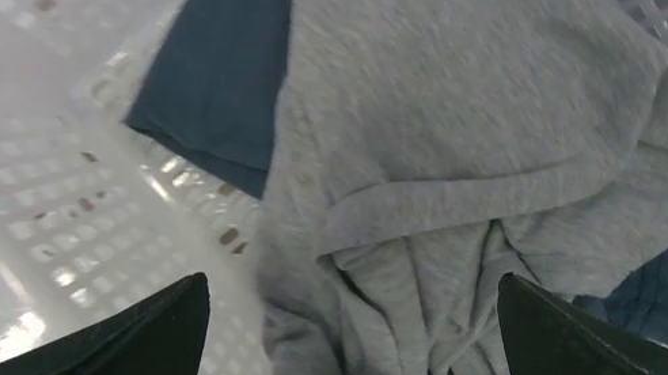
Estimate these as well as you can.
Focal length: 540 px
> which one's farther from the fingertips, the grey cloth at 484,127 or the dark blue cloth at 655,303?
The dark blue cloth
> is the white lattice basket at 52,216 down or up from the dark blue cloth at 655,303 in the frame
Up
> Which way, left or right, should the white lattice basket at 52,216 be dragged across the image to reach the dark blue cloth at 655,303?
Right
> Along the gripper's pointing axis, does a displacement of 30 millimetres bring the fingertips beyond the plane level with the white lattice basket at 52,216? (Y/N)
N
